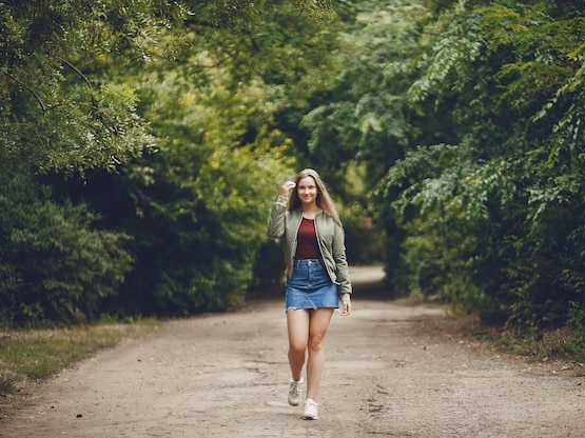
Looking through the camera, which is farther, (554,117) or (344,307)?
(554,117)

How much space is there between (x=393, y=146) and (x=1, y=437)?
1513cm

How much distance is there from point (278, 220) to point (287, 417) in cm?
177

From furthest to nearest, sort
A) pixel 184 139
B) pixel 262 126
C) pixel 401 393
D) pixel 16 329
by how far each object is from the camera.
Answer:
1. pixel 262 126
2. pixel 184 139
3. pixel 16 329
4. pixel 401 393

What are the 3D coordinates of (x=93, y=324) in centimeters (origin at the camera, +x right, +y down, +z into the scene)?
(-404, 215, 1795)

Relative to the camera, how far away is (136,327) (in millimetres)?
18050

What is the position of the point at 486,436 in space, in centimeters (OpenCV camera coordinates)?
(154, 173, 701)

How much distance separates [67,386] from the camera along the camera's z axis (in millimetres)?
10211

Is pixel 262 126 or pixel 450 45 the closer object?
pixel 450 45

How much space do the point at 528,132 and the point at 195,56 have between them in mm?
5955

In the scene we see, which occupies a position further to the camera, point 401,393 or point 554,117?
point 554,117

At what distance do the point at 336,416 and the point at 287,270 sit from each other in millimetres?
1414

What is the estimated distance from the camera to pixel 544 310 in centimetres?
1292

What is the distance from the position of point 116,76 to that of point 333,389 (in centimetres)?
731

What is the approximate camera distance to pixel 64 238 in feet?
54.7

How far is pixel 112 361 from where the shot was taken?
41.4ft

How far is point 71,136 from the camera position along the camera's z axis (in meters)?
9.87

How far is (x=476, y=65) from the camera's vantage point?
45.5 ft

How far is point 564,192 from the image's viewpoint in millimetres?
11450

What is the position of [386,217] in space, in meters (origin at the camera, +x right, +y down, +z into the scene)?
(2.99, -0.05, 28.09)

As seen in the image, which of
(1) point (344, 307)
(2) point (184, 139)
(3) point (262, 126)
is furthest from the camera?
(3) point (262, 126)

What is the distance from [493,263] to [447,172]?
1.74 m

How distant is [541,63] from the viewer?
11544mm
